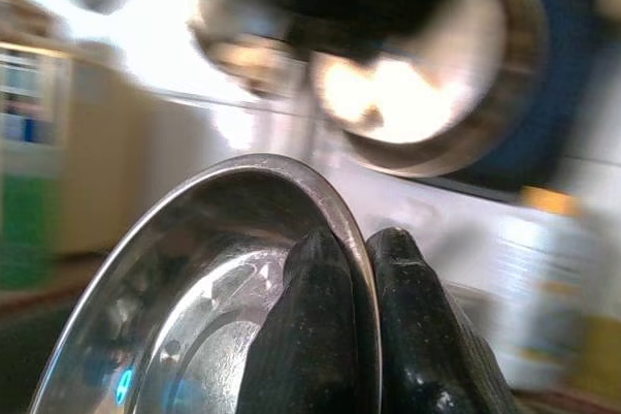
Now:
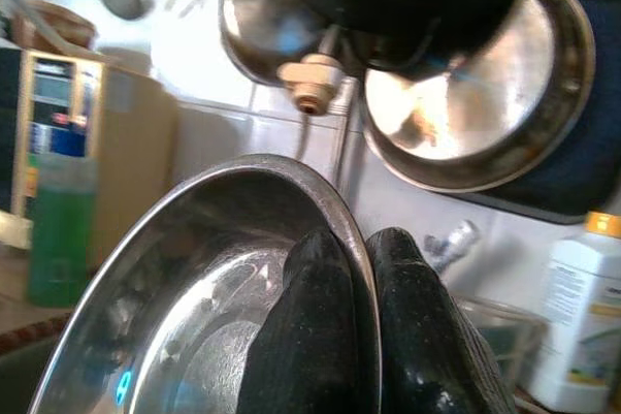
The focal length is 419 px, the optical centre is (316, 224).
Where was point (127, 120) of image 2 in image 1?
[96, 110]
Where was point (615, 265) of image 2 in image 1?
[567, 244]
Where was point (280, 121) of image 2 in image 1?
[250, 111]
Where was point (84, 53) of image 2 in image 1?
[56, 46]
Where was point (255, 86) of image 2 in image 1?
[226, 77]
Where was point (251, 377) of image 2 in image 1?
on the gripper
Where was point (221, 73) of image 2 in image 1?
[193, 65]
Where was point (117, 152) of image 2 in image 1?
[86, 141]
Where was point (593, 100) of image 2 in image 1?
[545, 82]
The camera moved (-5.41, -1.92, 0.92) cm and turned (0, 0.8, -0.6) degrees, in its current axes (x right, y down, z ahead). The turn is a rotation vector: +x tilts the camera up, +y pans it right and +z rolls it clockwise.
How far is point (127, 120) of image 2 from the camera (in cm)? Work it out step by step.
Match in image 1: (96, 110)
Lens distortion: small
Corrected for the turn = (96, 110) rotated by (0, -0.8, 0.6) degrees = (90, 107)
Parallax in x = 90 − 127 = -37 px
Pixels from centre = 90 − 316 = -226 px
Depth = (focal length × move right − pixels from centre × move ahead) / parallax = (419 × (-5.41) − (-226) × 0.92) / (-37) = (-2266.79 − (-207.92)) / (-37) = -2058.87 / (-37) = 55.6 cm
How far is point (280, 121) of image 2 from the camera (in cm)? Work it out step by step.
Match in image 1: (250, 111)
Lens distortion: small
Corrected for the turn = (250, 111) rotated by (0, -0.8, 0.6) degrees = (245, 110)
Parallax in x = 245 − 280 = -35 px
Pixels from centre = 245 − 316 = -71 px
Depth = (focal length × move right − pixels from centre × move ahead) / parallax = (419 × (-5.41) − (-71) × 0.92) / (-35) = (-2266.79 − (-65.32)) / (-35) = -2201.47 / (-35) = 62.9 cm
